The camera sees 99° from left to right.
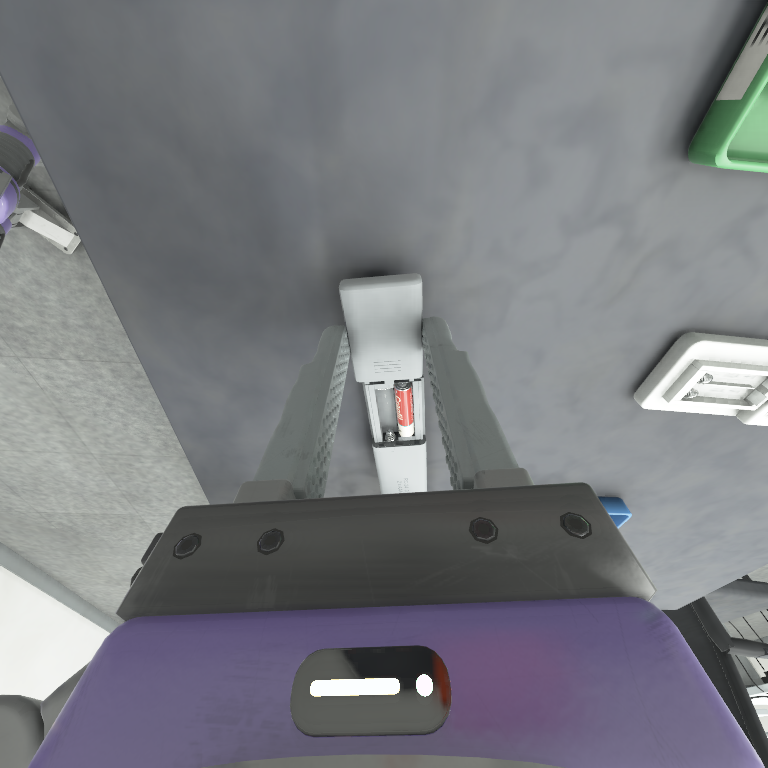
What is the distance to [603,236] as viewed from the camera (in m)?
0.157

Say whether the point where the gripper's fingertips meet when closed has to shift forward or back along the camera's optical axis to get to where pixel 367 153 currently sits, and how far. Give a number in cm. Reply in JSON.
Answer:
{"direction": "back", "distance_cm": 3.2}

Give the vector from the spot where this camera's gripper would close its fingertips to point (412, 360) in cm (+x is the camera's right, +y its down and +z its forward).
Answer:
(1.4, 1.2, 0.4)

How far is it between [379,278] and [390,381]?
0.057 meters

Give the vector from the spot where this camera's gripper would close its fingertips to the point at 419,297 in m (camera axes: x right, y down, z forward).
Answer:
(0.016, -0.015, -0.017)

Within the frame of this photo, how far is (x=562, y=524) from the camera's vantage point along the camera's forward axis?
0.180 ft

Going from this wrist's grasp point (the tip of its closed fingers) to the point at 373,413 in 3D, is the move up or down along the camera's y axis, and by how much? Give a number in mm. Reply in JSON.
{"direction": "down", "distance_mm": 43}

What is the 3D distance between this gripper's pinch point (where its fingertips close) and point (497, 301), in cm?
6.6

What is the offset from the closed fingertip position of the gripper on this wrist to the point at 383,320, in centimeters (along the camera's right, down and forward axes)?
(-0.1, -0.6, -1.1)

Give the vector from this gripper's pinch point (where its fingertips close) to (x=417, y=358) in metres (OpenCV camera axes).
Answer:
(0.017, 0.011, 0.004)

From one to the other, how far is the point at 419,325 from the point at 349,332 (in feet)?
0.113

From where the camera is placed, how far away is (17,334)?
100.6 centimetres

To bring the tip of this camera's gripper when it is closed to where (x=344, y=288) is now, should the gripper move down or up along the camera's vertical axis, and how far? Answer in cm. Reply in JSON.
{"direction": "up", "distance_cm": 1.9}

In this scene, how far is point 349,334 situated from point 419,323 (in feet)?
0.114

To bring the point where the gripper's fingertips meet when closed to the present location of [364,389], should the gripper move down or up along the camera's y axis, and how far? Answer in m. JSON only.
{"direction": "down", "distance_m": 0.028}

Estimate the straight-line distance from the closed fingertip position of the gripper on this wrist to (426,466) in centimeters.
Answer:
12.3

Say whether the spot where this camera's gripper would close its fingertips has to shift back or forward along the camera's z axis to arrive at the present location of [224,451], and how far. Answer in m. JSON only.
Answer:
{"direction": "forward", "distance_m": 0.090}

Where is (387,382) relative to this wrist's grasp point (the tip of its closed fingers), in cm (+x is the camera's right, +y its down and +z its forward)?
(0.1, 2.3, 1.6)

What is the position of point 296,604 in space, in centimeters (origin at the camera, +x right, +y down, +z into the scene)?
(-1.3, 3.3, 4.9)

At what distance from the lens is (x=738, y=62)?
11.6 centimetres
